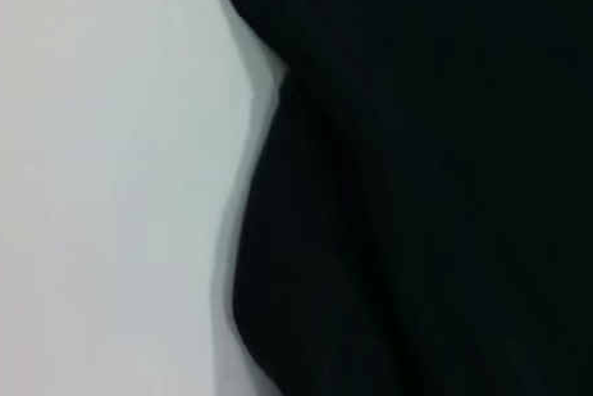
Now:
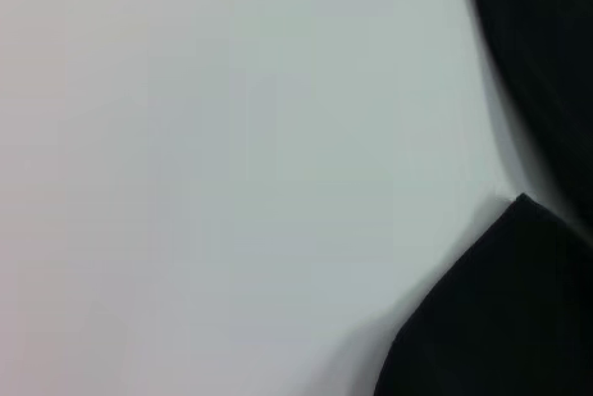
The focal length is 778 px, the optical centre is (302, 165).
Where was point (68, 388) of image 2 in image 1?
out of view
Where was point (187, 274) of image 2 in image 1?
out of view
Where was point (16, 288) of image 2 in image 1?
out of view
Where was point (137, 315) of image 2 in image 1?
out of view
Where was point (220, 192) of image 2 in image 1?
out of view
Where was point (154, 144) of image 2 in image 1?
out of view
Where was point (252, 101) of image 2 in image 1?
out of view
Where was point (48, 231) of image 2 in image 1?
out of view
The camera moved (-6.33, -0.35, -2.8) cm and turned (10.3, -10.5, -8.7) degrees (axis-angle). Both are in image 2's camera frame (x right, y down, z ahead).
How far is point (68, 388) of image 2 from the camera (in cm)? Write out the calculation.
In image 1: out of view, so can't triangulate
Depth ≈ 20.3 cm
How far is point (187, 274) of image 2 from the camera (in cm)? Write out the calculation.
In image 1: out of view, so can't triangulate
Depth ≈ 23.8 cm
